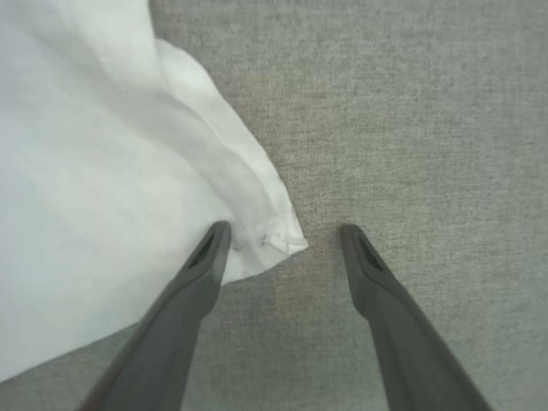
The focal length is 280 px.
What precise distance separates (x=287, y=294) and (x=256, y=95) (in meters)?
0.069

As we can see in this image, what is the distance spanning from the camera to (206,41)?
0.083 m

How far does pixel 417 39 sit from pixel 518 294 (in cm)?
10.5

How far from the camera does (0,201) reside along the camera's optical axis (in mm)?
86

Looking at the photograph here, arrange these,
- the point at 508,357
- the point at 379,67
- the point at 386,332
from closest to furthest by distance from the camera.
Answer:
the point at 386,332 < the point at 379,67 < the point at 508,357

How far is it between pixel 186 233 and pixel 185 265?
0.015 meters

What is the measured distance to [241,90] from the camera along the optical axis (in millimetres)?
86

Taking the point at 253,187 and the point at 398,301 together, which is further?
the point at 253,187

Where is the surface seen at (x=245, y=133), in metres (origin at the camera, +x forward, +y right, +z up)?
(0.089, -0.009, 0.023)

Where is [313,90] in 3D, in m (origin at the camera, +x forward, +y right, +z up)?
(0.089, 0.012, 0.037)

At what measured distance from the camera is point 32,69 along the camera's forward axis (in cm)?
8.0

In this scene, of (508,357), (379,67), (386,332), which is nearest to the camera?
(386,332)

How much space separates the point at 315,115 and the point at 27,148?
9.1 cm

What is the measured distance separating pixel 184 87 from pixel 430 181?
0.288ft

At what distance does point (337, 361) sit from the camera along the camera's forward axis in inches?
4.15

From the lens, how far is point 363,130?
0.092 meters

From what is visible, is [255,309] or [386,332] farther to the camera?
[255,309]

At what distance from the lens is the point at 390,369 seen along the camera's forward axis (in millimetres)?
65

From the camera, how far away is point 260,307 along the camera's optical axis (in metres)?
0.101

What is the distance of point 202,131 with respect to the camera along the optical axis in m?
0.086

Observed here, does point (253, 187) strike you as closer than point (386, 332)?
No

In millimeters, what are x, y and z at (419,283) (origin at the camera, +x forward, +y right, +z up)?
(104, 54, -29)

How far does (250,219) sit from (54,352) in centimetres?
8.3
